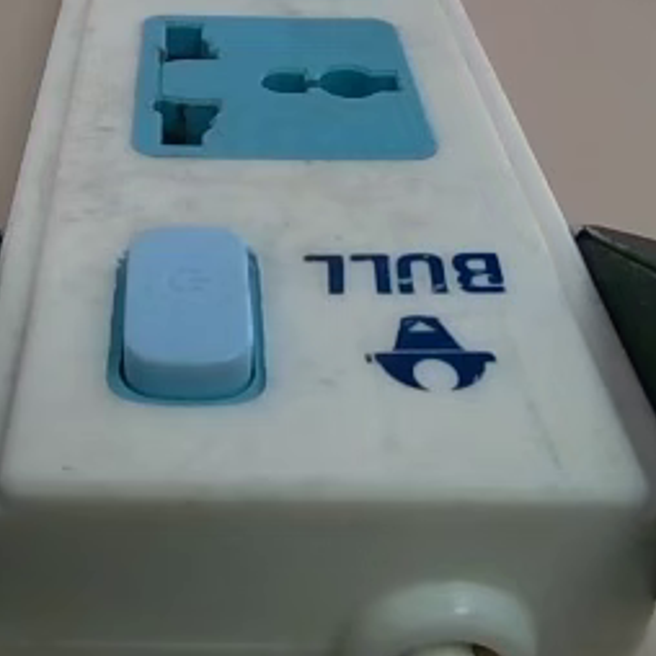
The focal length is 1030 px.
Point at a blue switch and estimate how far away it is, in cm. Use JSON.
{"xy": [189, 298], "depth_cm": 8.5}
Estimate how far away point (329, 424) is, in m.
0.078
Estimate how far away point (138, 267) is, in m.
0.088
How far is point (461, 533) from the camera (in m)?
0.075
